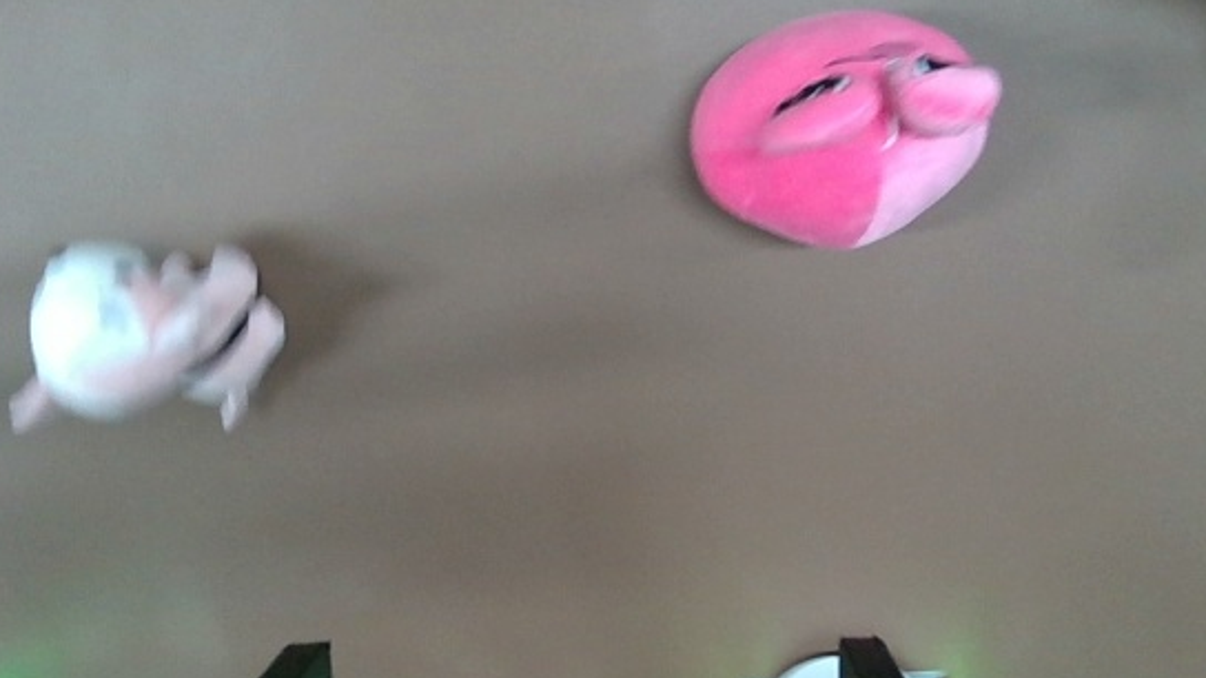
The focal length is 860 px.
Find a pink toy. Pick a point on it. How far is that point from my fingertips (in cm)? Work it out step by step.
Where the fingertips would meet: pixel (587, 652), depth ≈ 16.4 cm
Pink toy: pixel (843, 120), depth ≈ 46.6 cm
Forward = object depth − fingertip depth = 46.6 − 16.4 = 30.2 cm
Right of the fingertips ≈ 11.9 cm
Down from the fingertips ≈ -17.9 cm
Straight-line distance = √(forward² + right² + down²) = √(30.2² + 11.9² + (-17.9)²) = 37.1 cm
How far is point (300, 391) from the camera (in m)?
0.75
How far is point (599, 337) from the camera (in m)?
0.70
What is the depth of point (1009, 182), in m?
0.63
